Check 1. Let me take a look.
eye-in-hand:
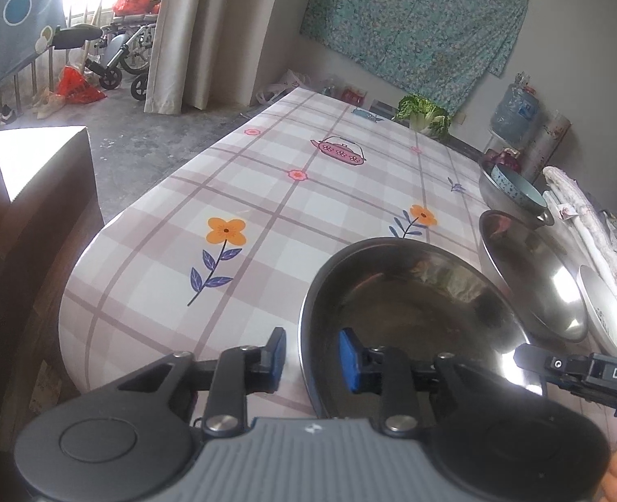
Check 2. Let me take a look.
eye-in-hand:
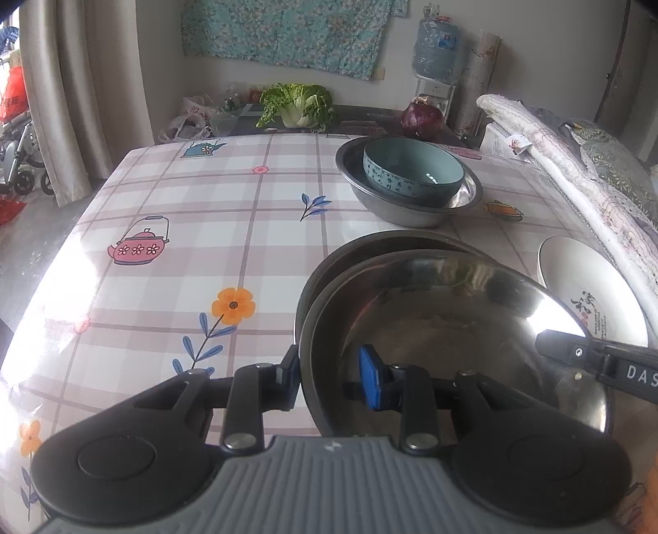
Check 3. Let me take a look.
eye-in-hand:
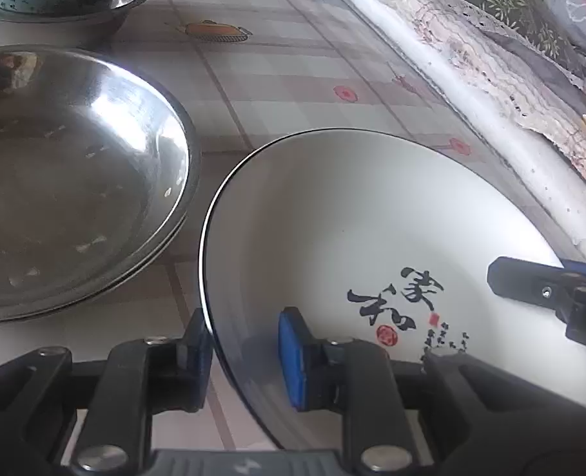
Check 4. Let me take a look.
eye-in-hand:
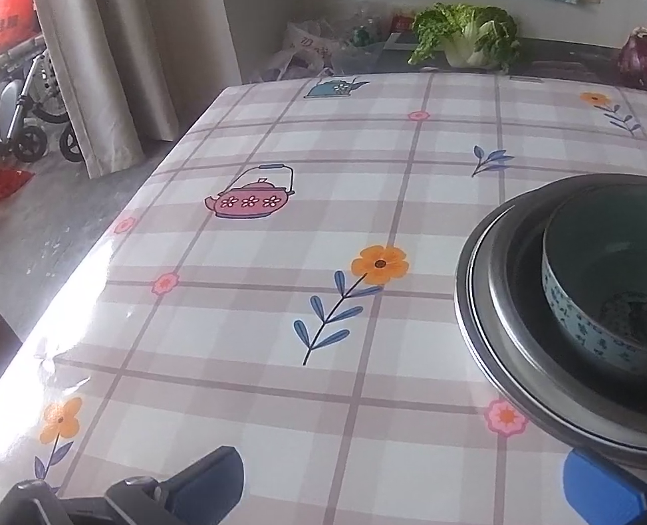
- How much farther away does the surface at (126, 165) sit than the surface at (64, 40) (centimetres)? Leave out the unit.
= 31.0
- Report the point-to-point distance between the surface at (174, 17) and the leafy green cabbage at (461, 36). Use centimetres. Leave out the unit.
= 132.6
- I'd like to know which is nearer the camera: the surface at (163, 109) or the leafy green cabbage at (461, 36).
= leafy green cabbage at (461, 36)
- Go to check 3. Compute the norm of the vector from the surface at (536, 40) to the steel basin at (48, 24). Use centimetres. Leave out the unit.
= 61.3
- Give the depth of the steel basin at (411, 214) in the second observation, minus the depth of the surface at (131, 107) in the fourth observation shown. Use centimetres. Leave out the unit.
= -129.4
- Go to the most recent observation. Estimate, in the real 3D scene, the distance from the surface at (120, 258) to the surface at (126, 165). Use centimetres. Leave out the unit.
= 136.4
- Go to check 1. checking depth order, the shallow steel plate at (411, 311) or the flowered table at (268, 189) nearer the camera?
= shallow steel plate
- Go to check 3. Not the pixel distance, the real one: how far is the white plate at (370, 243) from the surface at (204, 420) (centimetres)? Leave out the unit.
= 10.5
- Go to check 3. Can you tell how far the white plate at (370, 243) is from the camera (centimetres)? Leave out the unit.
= 21.5
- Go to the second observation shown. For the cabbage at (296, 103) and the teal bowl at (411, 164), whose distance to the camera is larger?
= cabbage
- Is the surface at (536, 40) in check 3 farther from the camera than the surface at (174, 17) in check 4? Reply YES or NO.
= NO
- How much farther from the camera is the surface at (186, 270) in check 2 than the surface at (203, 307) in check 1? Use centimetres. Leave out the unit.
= 7.9
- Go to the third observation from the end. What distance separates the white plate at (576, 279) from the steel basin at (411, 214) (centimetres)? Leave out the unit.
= 23.1
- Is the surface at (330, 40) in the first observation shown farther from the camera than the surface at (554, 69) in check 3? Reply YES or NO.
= YES
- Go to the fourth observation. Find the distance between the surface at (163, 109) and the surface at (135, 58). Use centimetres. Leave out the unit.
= 21.8
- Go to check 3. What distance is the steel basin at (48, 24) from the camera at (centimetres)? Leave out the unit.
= 27.1
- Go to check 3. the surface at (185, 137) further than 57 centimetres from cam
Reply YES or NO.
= NO
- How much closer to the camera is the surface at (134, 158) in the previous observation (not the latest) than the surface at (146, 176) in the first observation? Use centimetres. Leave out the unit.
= 74.8
